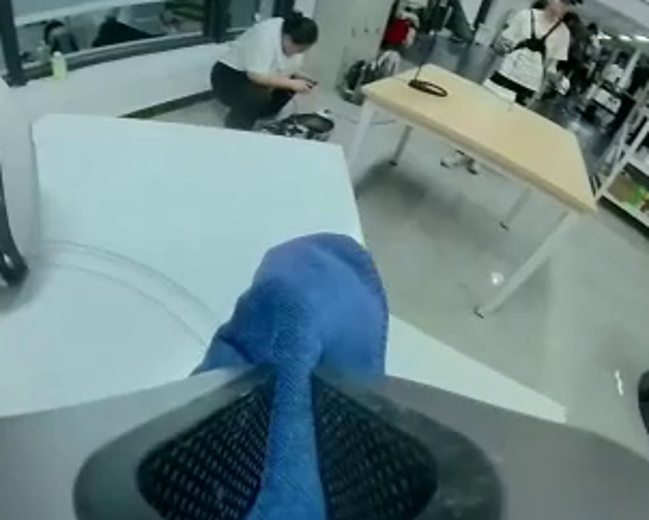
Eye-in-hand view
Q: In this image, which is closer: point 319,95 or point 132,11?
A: Point 132,11, it seems.
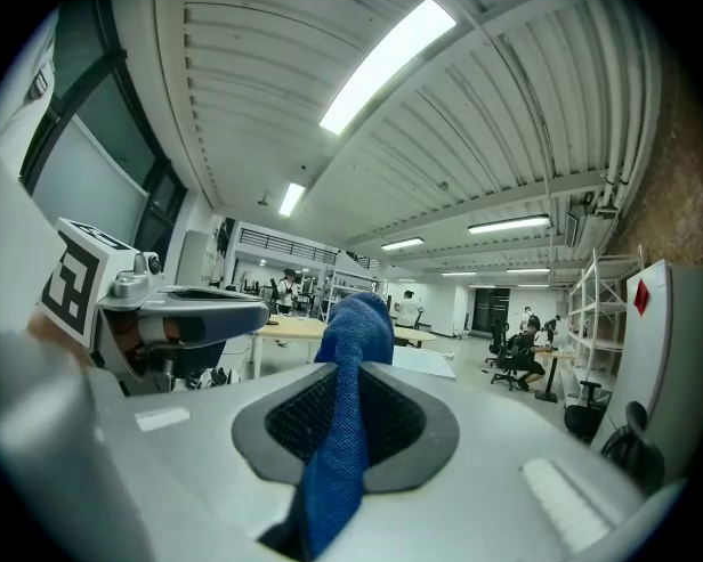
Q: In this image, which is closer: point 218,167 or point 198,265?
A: Point 218,167, it seems.
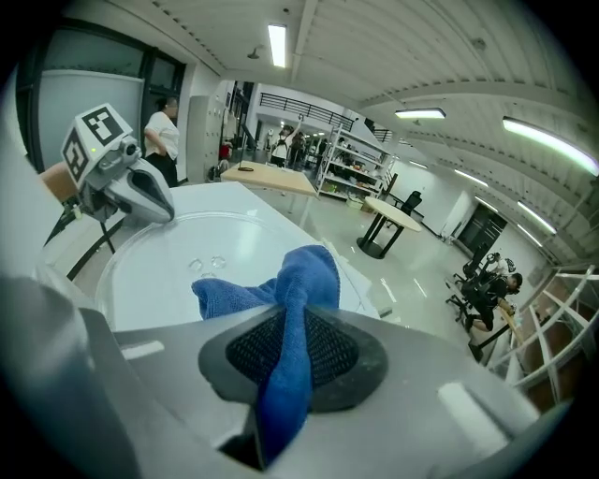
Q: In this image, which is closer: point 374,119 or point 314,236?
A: Point 314,236, it seems.
